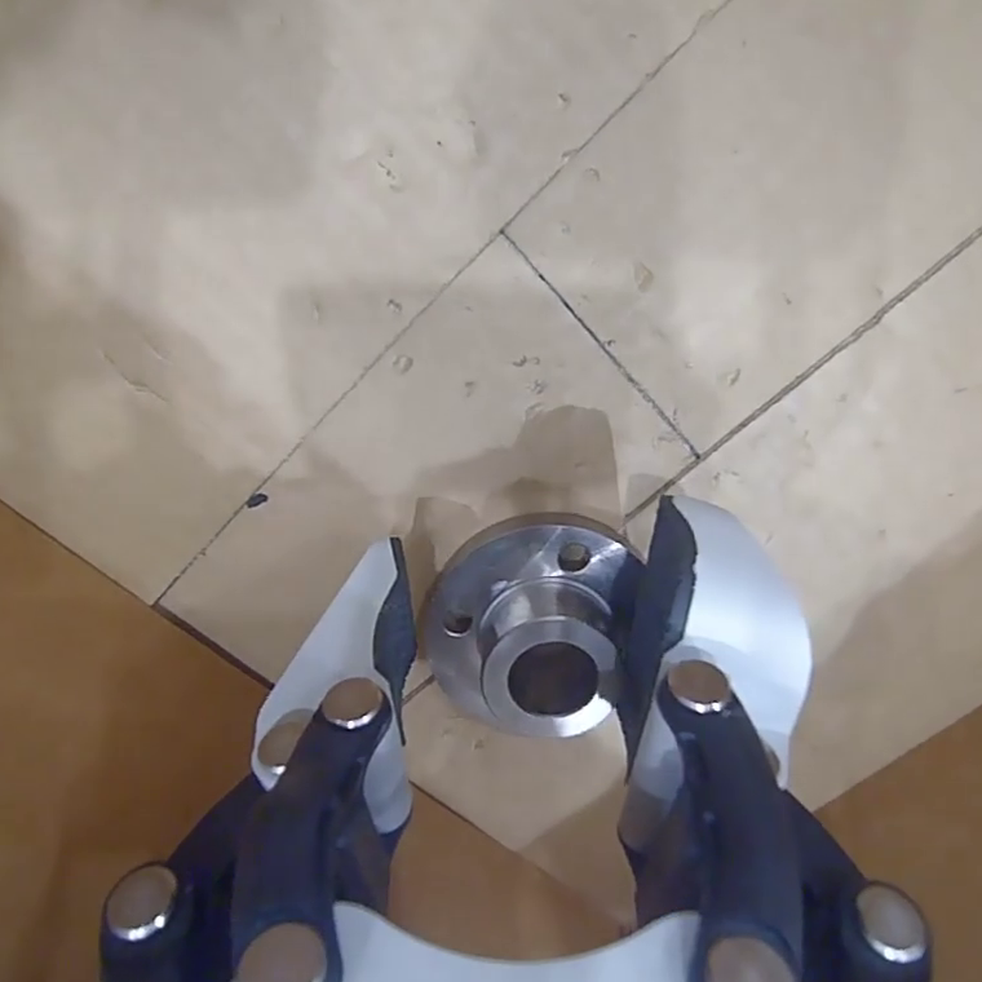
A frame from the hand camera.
the round metal flange near (521, 611) width:
4 centimeters
camera depth of the round metal flange near (521, 611):
12 centimeters
